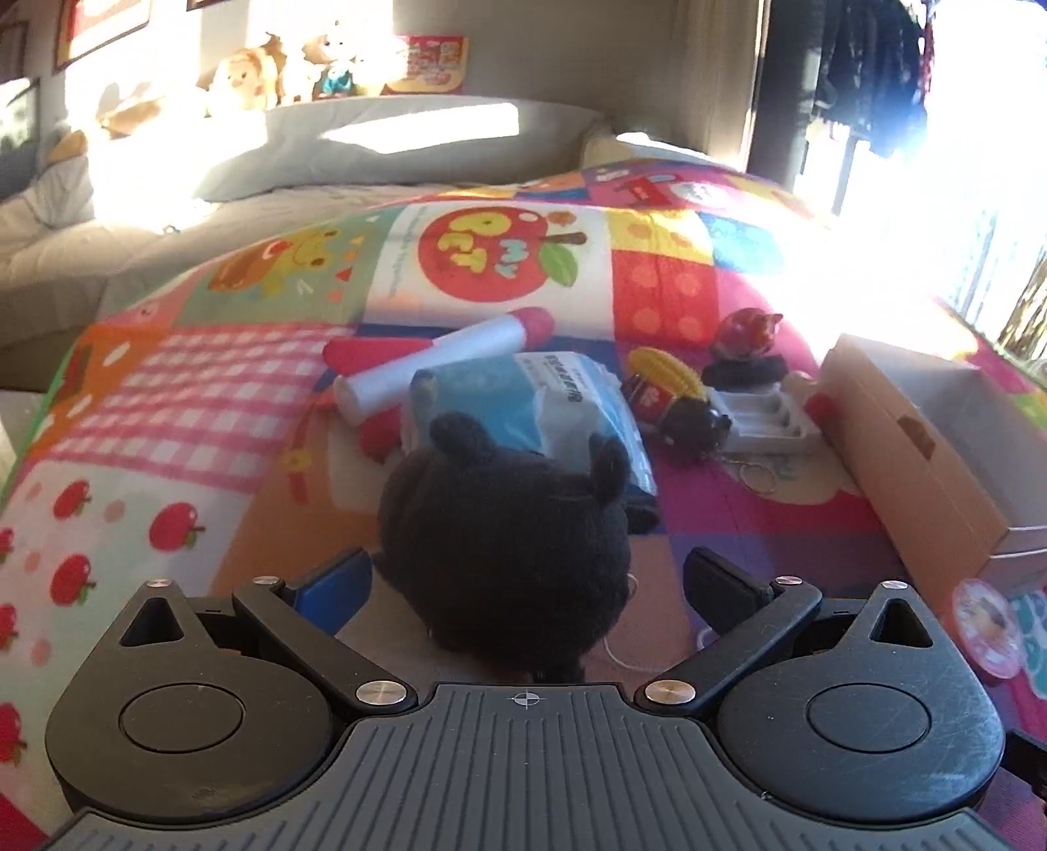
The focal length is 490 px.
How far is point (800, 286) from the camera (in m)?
0.415
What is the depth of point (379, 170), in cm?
118.5
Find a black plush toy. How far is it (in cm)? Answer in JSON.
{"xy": [507, 550], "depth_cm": 12.7}
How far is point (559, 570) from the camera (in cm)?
12.5
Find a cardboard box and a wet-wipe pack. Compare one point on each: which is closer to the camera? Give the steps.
Cardboard box: at (932, 444), depth ≈ 19.4 cm
Wet-wipe pack: at (543, 403), depth ≈ 21.5 cm
Compare the depths: 19.4 < 21.5
Closer to the camera: cardboard box
